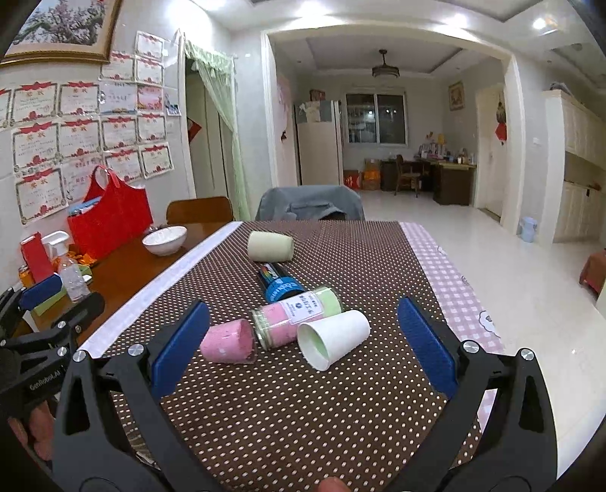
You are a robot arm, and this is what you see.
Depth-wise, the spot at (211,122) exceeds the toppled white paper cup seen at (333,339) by 192.6 cm.
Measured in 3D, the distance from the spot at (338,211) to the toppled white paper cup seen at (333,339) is 82.4 cm.
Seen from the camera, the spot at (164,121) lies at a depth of 123.8 cm.
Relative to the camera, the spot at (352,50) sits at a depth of 293.5 cm.
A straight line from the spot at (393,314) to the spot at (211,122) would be 254.7 cm long.
